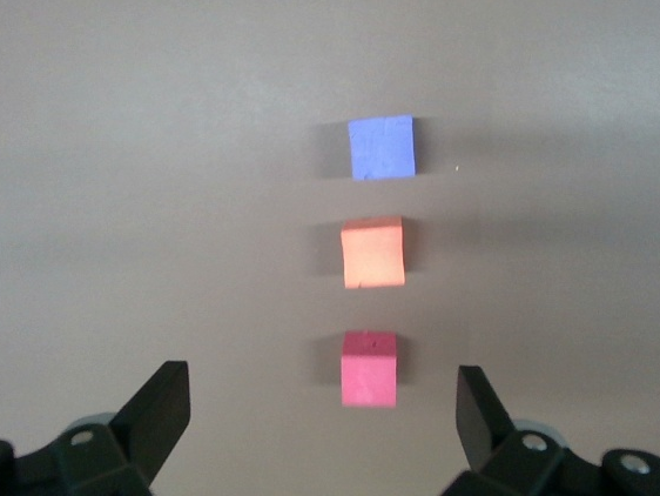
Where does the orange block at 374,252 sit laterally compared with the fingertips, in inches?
Right by 1.2 inches
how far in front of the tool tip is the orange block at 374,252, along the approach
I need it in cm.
Around 30.3 centimeters
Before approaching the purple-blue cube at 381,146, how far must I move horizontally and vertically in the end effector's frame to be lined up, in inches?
Right by 1.5 inches; up by 4.2 inches
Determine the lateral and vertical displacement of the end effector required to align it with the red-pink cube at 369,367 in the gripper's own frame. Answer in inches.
Right by 1.1 inches; down by 5.0 inches
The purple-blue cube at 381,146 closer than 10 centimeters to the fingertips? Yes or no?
No
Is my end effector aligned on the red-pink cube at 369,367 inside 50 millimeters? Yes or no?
No
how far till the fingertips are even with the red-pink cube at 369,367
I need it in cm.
Around 31.9 centimeters
